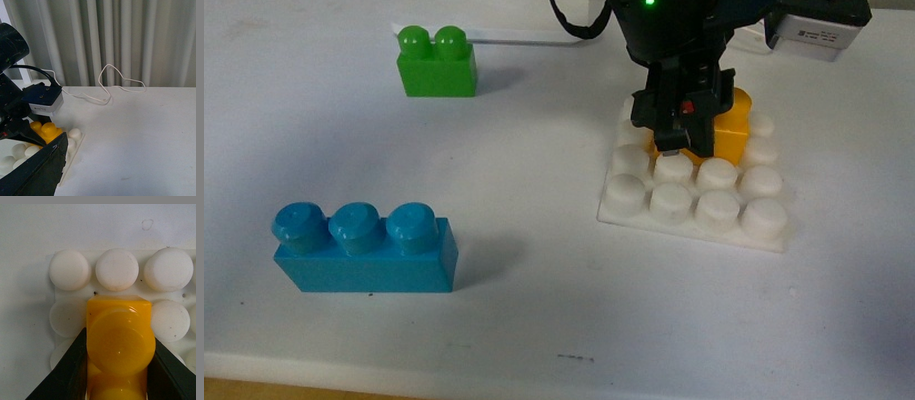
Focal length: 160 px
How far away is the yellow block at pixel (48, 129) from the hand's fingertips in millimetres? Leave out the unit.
243

